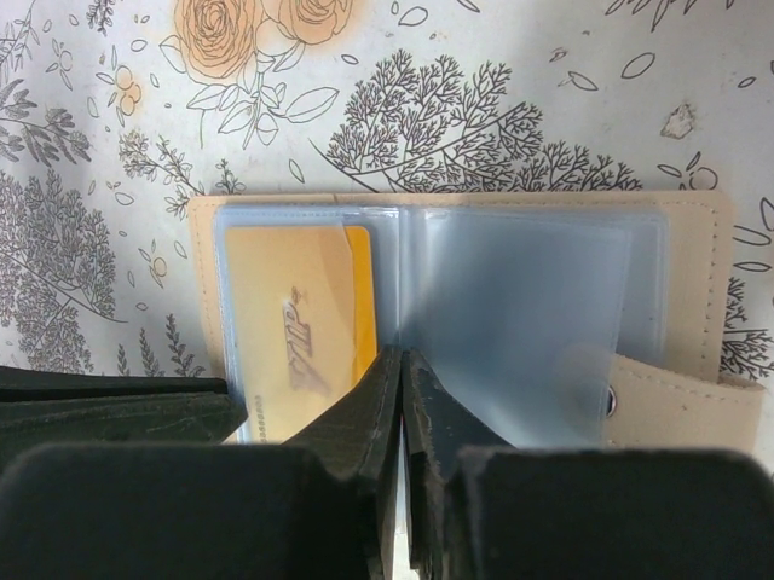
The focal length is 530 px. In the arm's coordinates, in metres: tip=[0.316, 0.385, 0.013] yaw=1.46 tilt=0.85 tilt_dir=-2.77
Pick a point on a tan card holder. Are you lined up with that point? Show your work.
Tan card holder: at (679, 410)
Going straight down, the gripper lands at: (412, 354)
Gap right in the picture ≈ 0.071 m
Gap up in the picture ≈ -0.004 m
Picture right, in the arm's axes = (cos(yaw), sin(yaw)) = (cos(1.46), sin(1.46)) = (0.111, 0.994)
Picture up, in the arm's axes = (-sin(yaw), cos(yaw)) = (-0.994, 0.111)
Move = gap right * picture right + gap up * picture up = 0.071 * (0.111, 0.994) + (-0.004) * (-0.994, 0.111) = (0.012, 0.070) m
Goal = tip + move = (0.316, 0.385) + (0.012, 0.070) = (0.328, 0.455) m
Distance to move = sqrt(0.012^2 + 0.070^2) = 0.071 m
Lined up (within 0.02 m)? 0.071 >= 0.02, so no
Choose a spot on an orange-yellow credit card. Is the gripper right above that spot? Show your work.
Orange-yellow credit card: at (301, 272)
Going straight down, the gripper lands at: (412, 354)
Gap right in the picture ≈ -0.034 m
Gap up in the picture ≈ 0.024 m
Picture right, in the arm's axes = (cos(yaw), sin(yaw)) = (cos(1.46), sin(1.46)) = (0.111, 0.994)
Picture up, in the arm's axes = (-sin(yaw), cos(yaw)) = (-0.994, 0.111)
Move = gap right * picture right + gap up * picture up = -0.034 * (0.111, 0.994) + 0.024 * (-0.994, 0.111) = (-0.028, -0.031) m
Goal = tip + move = (0.316, 0.385) + (-0.028, -0.031) = (0.288, 0.354) m
Distance to move = sqrt((-0.028)^2 + (-0.031)^2) = 0.042 m
Lined up (within 0.02 m)? 0.042 >= 0.02, so no
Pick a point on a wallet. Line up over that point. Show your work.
Wallet: at (443, 236)
Going straight down, the gripper lands at: (412, 354)
Gap right in the picture ≈ 0.010 m
Gap up in the picture ≈ 0.035 m
Picture right, in the arm's axes = (cos(yaw), sin(yaw)) = (cos(1.46), sin(1.46)) = (0.111, 0.994)
Picture up, in the arm's axes = (-sin(yaw), cos(yaw)) = (-0.994, 0.111)
Move = gap right * picture right + gap up * picture up = 0.010 * (0.111, 0.994) + 0.035 * (-0.994, 0.111) = (-0.034, 0.014) m
Goal = tip + move = (0.316, 0.385) + (-0.034, 0.014) = (0.282, 0.399) m
Distance to move = sqrt((-0.034)^2 + 0.014^2) = 0.037 m
Already lined up (within 0.02 m)? 0.037 >= 0.02, so no
